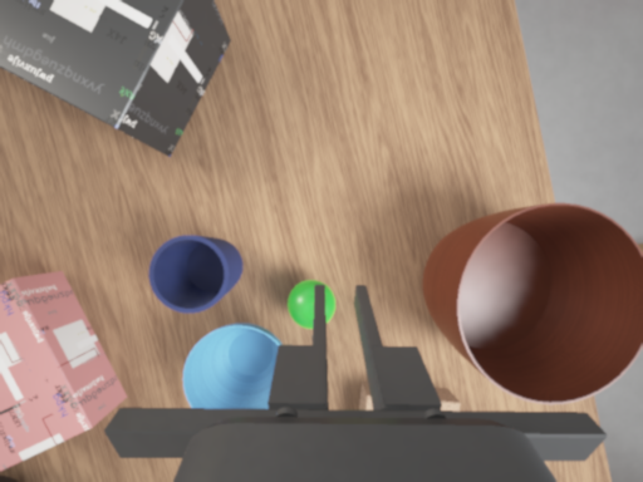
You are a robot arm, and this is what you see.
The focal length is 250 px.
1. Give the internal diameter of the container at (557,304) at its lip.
Approximately 5.1 inches.
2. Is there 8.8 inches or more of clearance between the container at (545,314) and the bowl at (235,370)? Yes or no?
No.
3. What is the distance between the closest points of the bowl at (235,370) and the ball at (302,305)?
Approximately 0.7 inches.
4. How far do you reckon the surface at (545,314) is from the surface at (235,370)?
Approximately 11.3 inches.
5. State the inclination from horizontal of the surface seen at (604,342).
Approximately 87 deg.
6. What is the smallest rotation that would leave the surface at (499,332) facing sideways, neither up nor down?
Approximately 90 deg.
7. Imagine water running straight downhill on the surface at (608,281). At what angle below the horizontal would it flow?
Approximately 87 deg.
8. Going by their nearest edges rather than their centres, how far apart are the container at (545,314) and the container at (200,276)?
Approximately 6.1 inches.
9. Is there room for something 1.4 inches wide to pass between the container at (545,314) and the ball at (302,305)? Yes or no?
Yes.
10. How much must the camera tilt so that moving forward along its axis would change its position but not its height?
Approximately 87 deg.
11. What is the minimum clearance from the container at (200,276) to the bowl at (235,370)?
Approximately 0.7 inches.
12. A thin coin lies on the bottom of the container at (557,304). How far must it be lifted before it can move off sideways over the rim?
Approximately 2.5 inches.
